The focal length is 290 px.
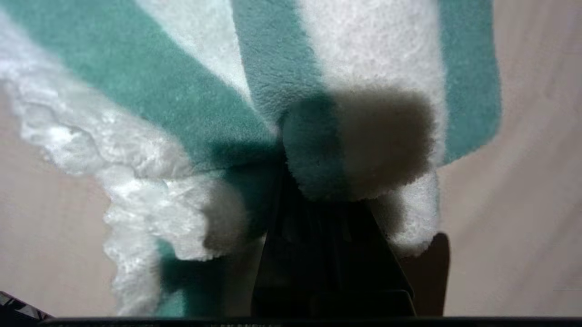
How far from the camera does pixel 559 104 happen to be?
0.442 feet

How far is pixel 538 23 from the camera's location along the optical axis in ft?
0.433

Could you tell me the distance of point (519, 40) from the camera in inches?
5.24

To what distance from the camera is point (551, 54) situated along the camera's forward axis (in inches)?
5.23

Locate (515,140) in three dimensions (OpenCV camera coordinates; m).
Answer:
(0.108, -0.012, 0.138)

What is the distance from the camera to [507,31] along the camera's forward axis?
13.3 cm

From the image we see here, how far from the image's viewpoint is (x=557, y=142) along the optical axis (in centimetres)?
13.6

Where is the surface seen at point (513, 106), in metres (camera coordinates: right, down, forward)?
(0.105, -0.028, 0.136)

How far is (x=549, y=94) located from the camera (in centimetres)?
13.4

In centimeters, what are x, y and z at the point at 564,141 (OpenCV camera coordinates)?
(12.9, -1.1, 13.6)

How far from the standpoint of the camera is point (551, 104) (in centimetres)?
13.5

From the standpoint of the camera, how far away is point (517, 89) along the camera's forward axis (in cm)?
13.5
